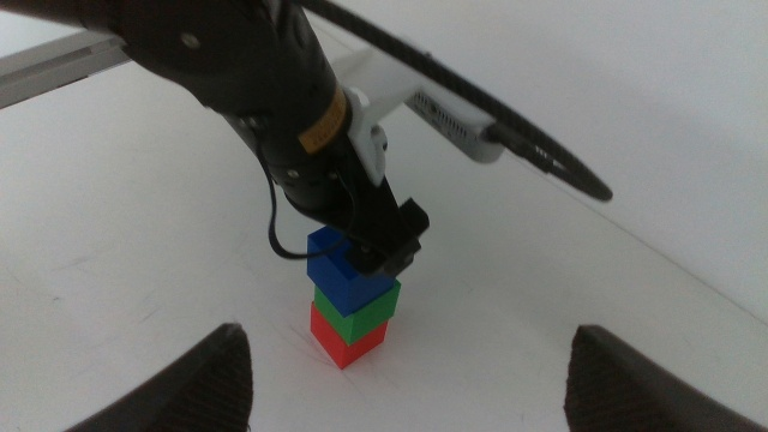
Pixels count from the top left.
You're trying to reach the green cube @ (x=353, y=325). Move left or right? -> left
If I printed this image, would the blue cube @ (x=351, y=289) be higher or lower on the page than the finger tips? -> higher
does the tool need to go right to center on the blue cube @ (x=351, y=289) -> no
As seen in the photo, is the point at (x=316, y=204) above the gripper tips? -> yes
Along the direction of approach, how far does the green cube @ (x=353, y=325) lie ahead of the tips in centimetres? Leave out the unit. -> 26.7
